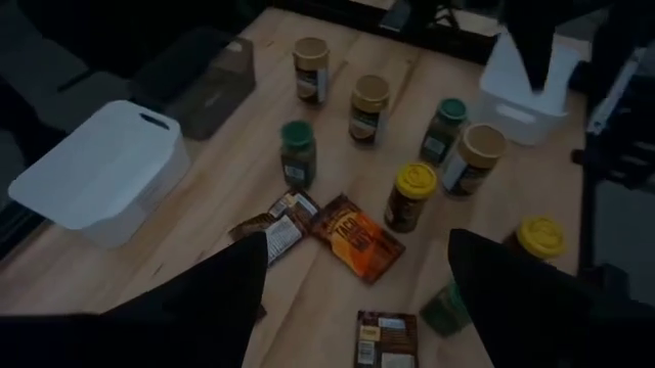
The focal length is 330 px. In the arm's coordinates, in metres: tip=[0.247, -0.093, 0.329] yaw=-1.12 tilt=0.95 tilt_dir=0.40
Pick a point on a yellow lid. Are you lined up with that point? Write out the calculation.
Yellow lid: at (417, 175)
Going straight down, the gripper lands at: (318, 365)
Error right in the image ~ 0.111 m
Error up in the image ~ 0.195 m
Image right, in the arm's axes = (cos(yaw), sin(yaw)) = (cos(-1.12), sin(-1.12)) = (0.436, -0.900)
Image up, in the arm's axes = (-sin(yaw), cos(yaw)) = (0.900, 0.436)
Move = error right * image right + error up * image up = 0.111 * (0.436, -0.900) + 0.195 * (0.900, 0.436) = (0.224, -0.015) m
Target = tip + move = (0.247, -0.093) + (0.224, -0.015) = (0.471, -0.108) m
Distance to move = sqrt(0.224**2 + (-0.015)**2) = 0.225 m
Lined up (within 0.02 m)? 0.225 >= 0.02, so no
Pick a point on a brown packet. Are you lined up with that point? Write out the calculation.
Brown packet: at (362, 243)
Going straight down, the gripper lands at: (318, 365)
Error right in the image ~ 0.057 m
Error up in the image ~ 0.147 m
Image right, in the arm's axes = (cos(yaw), sin(yaw)) = (cos(-1.12), sin(-1.12)) = (0.436, -0.900)
Image up, in the arm's axes = (-sin(yaw), cos(yaw)) = (0.900, 0.436)
Move = error right * image right + error up * image up = 0.057 * (0.436, -0.900) + 0.147 * (0.900, 0.436) = (0.157, 0.013) m
Target = tip + move = (0.247, -0.093) + (0.157, 0.013) = (0.404, -0.080) m
Distance to move = sqrt(0.157**2 + 0.013**2) = 0.158 m
Lined up (within 0.02 m)? 0.158 >= 0.02, so no
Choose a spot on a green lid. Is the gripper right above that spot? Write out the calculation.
Green lid: at (297, 129)
Going straight down, the gripper lands at: (318, 365)
Error right in the image ~ -0.039 m
Error up in the image ~ 0.269 m
Image right, in the arm's axes = (cos(yaw), sin(yaw)) = (cos(-1.12), sin(-1.12)) = (0.436, -0.900)
Image up, in the arm's axes = (-sin(yaw), cos(yaw)) = (0.900, 0.436)
Move = error right * image right + error up * image up = -0.039 * (0.436, -0.900) + 0.269 * (0.900, 0.436) = (0.225, 0.152) m
Target = tip + move = (0.247, -0.093) + (0.225, 0.152) = (0.472, 0.059) m
Distance to move = sqrt(0.225**2 + 0.152**2) = 0.272 m
Lined up (within 0.02 m)? 0.272 >= 0.02, so no
